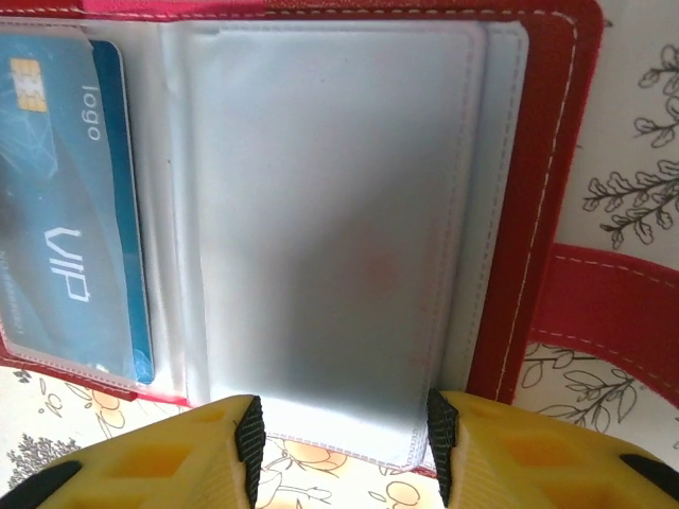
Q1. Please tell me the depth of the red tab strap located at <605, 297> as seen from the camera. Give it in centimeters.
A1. 8.1 cm

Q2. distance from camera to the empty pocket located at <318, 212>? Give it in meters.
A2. 0.085 m

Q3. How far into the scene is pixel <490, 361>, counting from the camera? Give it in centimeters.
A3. 8.9 cm

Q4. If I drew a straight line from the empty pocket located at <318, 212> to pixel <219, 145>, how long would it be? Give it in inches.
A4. 1.0 in

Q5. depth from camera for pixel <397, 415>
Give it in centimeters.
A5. 9.6 cm

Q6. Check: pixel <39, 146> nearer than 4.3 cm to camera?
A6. no

